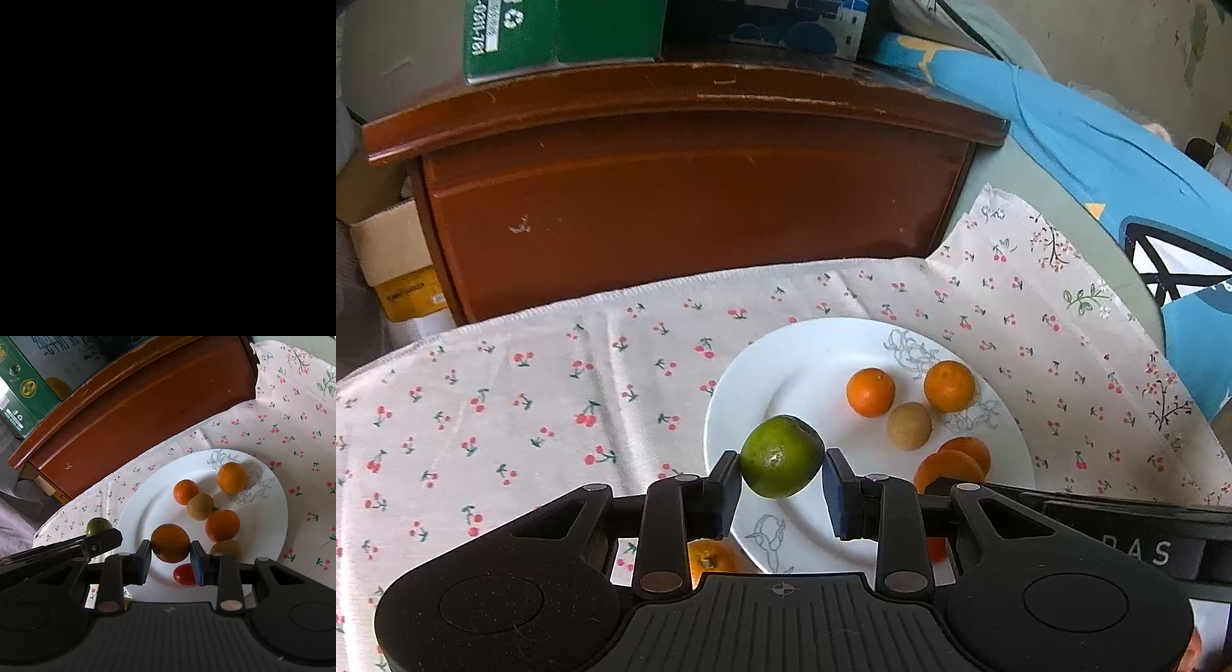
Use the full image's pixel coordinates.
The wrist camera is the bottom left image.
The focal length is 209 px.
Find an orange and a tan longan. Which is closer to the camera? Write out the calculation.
Orange: at (170, 542), depth ≈ 13.6 cm
Tan longan: at (199, 507), depth ≈ 21.1 cm
Compare the depths: 13.6 < 21.1
Closer: orange
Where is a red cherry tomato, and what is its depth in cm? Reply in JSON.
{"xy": [184, 574], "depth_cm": 17.7}
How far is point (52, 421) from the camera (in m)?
0.28
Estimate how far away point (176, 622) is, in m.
0.05
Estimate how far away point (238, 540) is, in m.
0.19
